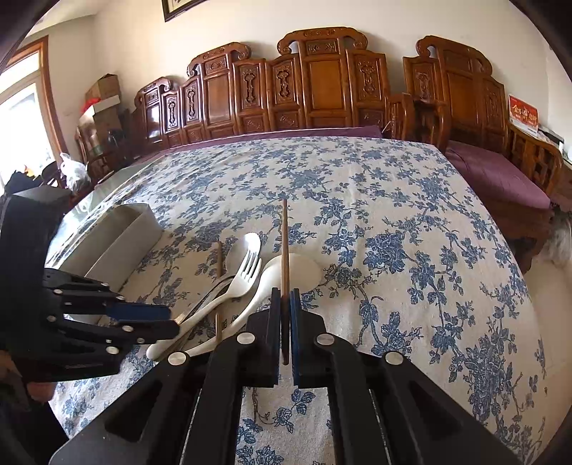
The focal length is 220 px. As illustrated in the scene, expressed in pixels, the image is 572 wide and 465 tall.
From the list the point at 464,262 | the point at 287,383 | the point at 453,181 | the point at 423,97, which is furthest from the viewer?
the point at 423,97

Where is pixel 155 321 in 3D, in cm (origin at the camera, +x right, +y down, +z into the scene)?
(-10.1, 6.2, 14.3)

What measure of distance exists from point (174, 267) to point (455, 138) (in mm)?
1379

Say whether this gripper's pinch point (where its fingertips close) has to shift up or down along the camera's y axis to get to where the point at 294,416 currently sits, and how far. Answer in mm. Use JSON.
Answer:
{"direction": "down", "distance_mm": 86}

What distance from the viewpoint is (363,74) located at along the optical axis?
88.5 cm

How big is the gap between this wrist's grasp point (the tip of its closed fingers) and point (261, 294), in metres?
0.063

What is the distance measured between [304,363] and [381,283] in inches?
5.97

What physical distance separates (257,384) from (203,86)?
1683 mm

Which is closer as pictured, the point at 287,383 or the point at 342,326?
the point at 287,383

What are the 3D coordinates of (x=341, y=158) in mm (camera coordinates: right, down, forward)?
(121, -178, 438)

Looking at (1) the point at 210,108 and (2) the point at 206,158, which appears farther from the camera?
(1) the point at 210,108

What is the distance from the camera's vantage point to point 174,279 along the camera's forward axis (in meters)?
0.238

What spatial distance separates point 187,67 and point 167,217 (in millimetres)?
1522

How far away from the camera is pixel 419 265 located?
0.202 metres

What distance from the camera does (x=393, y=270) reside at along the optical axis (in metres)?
0.203

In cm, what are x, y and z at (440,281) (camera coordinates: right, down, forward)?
(15.7, 4.1, 18.0)

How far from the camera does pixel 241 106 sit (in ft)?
3.906

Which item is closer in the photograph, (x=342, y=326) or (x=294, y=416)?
(x=294, y=416)

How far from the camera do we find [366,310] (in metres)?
0.177

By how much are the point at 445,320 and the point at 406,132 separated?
24.71 inches

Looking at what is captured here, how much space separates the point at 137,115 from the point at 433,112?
2202 mm

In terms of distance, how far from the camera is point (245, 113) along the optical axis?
1.206 metres

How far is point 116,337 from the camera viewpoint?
0.335 ft

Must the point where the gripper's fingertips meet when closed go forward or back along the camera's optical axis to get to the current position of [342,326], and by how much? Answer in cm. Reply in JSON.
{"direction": "forward", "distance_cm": 4.0}

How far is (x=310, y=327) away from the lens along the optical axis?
9.0 centimetres

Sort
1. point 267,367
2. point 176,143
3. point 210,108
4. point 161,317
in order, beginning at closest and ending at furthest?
point 267,367 < point 161,317 < point 210,108 < point 176,143

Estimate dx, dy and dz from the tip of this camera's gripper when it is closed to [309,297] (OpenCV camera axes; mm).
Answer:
(21, 15, 68)
